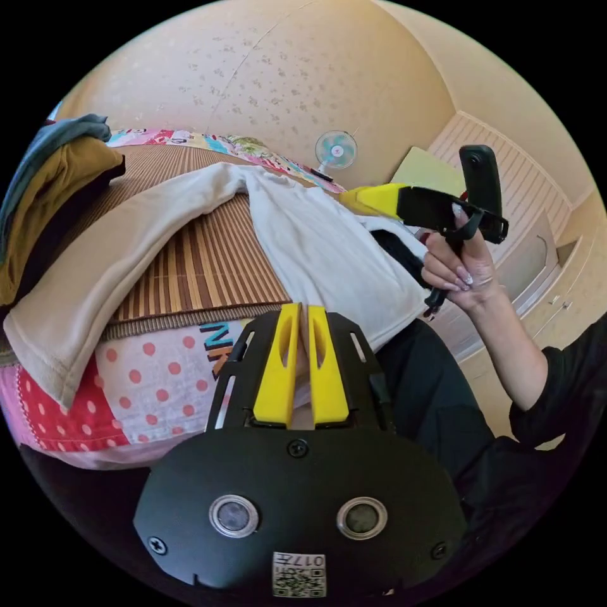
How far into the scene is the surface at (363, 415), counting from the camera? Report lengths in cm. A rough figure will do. 6 centimetres
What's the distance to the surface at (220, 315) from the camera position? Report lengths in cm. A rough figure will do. 17 centimetres
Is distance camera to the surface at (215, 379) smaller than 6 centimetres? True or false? false
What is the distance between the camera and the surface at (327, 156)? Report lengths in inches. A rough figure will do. 54 inches
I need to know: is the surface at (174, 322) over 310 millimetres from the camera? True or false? false
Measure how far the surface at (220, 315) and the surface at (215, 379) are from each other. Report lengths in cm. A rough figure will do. 6 centimetres
